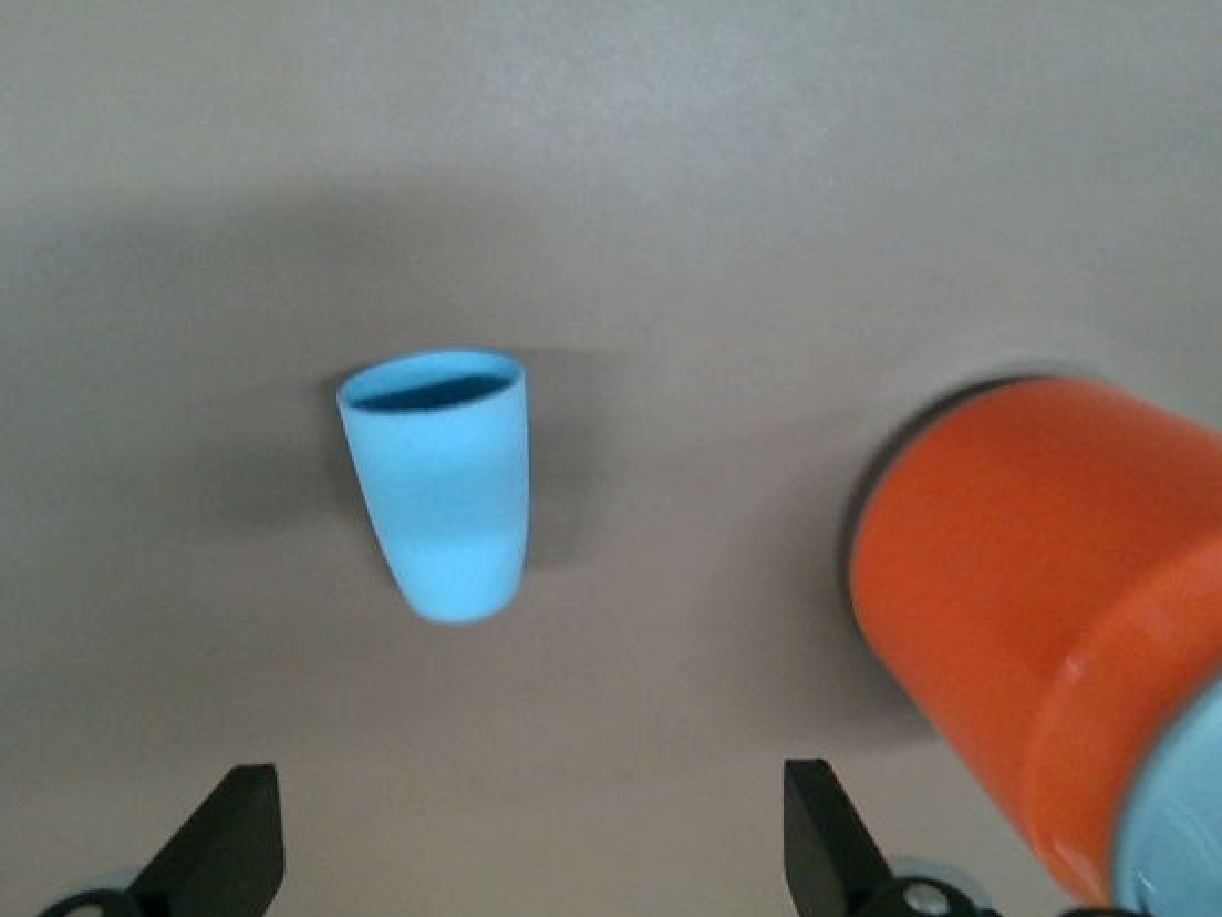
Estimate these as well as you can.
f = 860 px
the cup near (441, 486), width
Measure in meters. 0.070m
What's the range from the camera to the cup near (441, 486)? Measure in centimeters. 33.8cm
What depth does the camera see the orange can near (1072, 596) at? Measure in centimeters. 29.5cm
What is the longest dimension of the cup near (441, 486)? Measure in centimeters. 11.8cm
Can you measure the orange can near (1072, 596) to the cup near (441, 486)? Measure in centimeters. 23.3cm
